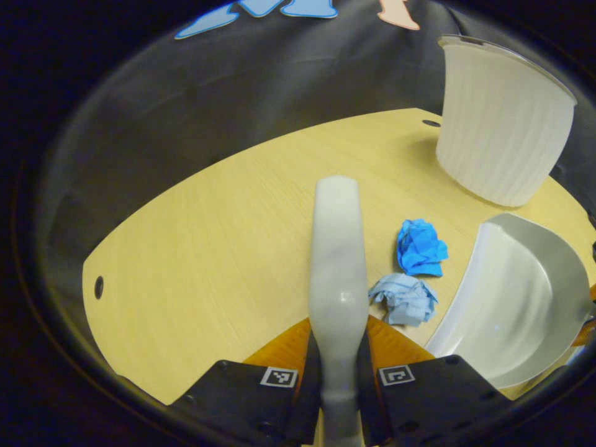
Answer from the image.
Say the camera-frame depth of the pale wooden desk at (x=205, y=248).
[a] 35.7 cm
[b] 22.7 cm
b
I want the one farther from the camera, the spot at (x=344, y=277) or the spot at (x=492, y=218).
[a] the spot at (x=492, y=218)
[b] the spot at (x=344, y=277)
a
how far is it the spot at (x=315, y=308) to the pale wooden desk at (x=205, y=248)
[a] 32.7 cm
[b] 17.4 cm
b
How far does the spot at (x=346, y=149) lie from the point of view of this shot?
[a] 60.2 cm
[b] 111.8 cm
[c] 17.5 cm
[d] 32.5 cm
d
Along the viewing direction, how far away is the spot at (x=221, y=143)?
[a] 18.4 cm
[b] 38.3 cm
b
